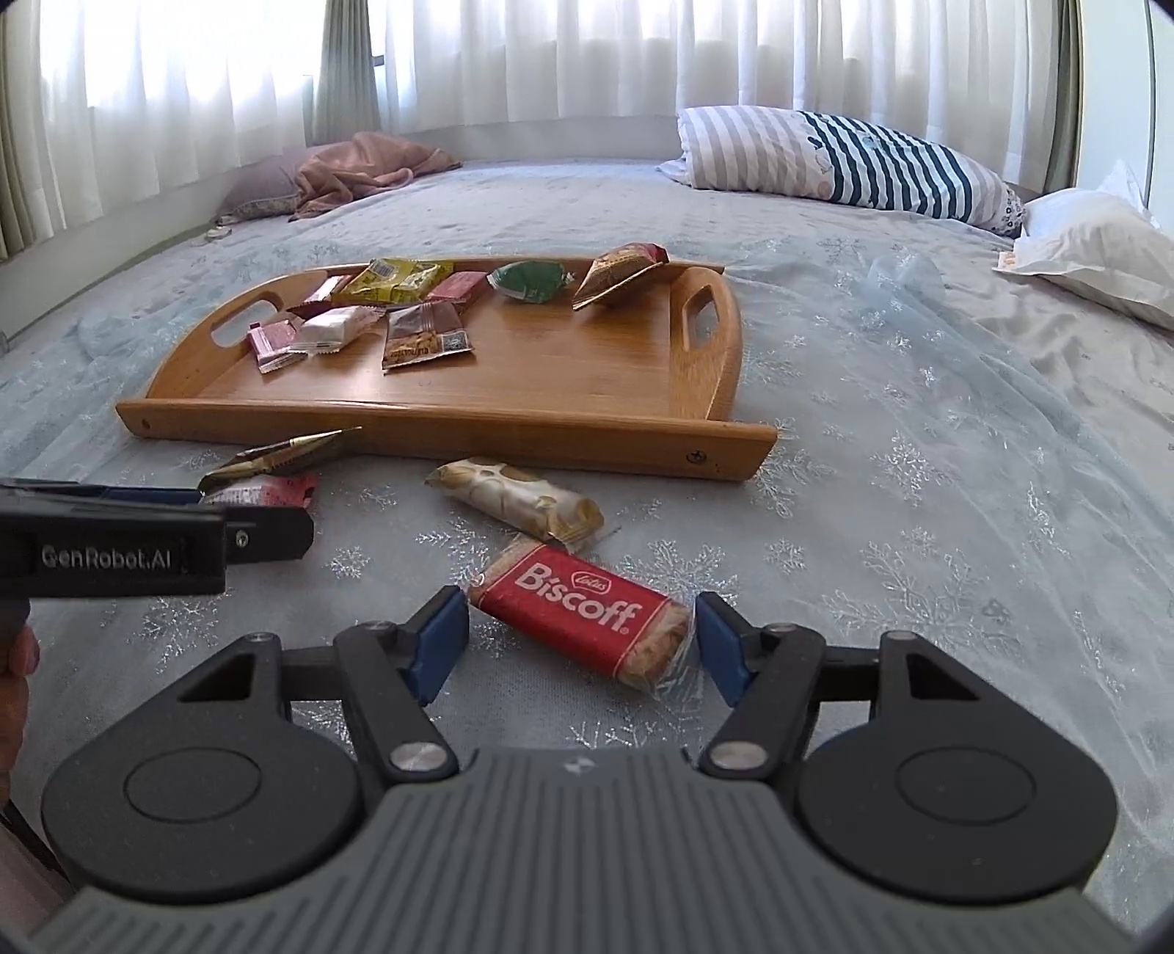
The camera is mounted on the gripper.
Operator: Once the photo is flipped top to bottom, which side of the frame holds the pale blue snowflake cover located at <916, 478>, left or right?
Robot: right
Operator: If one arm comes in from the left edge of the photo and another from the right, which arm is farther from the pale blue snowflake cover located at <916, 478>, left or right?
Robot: left
